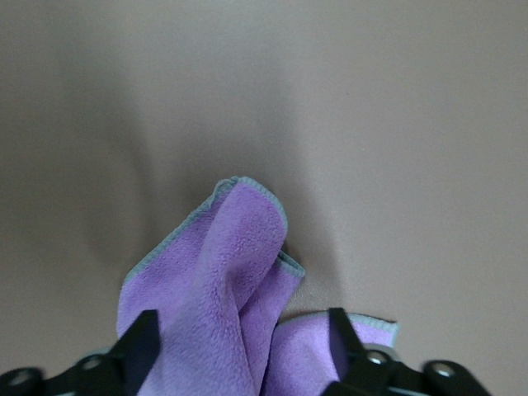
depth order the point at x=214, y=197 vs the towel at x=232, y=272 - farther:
The point at x=214, y=197.
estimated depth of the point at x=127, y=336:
12.5 centimetres.
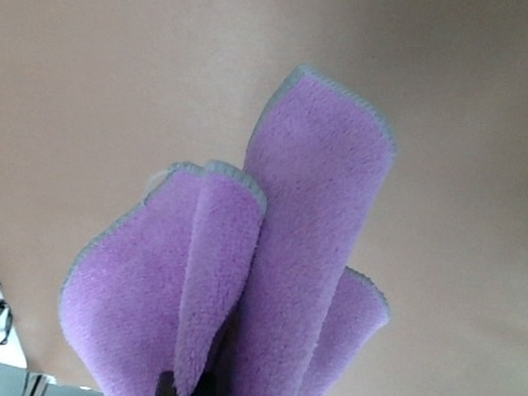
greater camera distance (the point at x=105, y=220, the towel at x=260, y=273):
The point at x=105, y=220.
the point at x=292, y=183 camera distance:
17.7 centimetres.
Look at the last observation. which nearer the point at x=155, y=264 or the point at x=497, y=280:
The point at x=155, y=264.
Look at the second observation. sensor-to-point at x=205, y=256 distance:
16.1 centimetres.
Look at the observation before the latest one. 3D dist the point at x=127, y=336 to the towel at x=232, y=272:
5.3 centimetres.
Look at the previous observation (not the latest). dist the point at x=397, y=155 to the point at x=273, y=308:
12.8 centimetres.
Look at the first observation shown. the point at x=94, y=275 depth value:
20.6 centimetres.
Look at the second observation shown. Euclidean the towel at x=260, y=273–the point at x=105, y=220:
64.8 centimetres.
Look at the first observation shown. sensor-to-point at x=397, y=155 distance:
21.1 centimetres.
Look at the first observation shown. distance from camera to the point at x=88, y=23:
20.6 centimetres.
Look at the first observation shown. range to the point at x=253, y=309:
18.7 centimetres.
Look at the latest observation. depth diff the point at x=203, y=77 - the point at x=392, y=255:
-15.9 centimetres.
